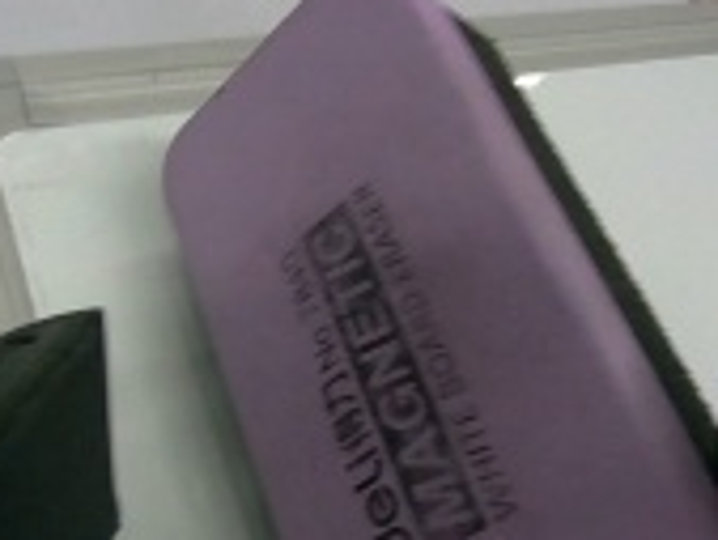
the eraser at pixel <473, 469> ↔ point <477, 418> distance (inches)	0.2
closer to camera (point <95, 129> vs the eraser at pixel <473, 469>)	eraser at pixel <473, 469>
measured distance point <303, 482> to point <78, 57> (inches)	4.1
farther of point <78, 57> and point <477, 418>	point <78, 57>
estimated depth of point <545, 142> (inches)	4.3
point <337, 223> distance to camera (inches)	4.6
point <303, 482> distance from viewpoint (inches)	4.4
